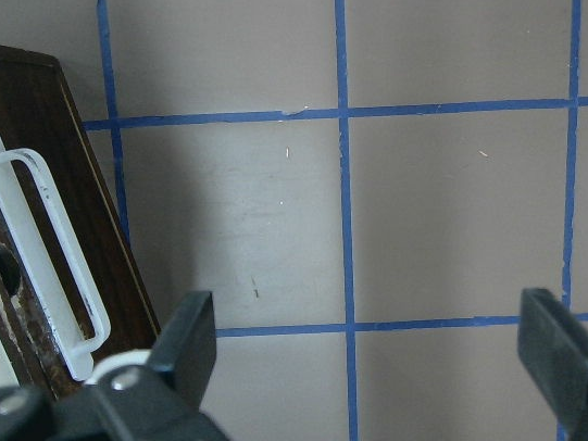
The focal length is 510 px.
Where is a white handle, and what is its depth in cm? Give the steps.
Location: (75, 349)
Edge pixels: (9, 151), (92, 351)
Span in the image = √((92 - 9)² + (351 - 151)²) = 217 px
Real span ≈ 16.1 cm
Depth = focal length · real span / span in the image = 510 · 16.1 / 217 = 37.8 cm
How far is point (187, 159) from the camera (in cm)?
53.2
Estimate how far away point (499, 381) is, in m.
0.574
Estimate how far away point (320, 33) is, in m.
0.514
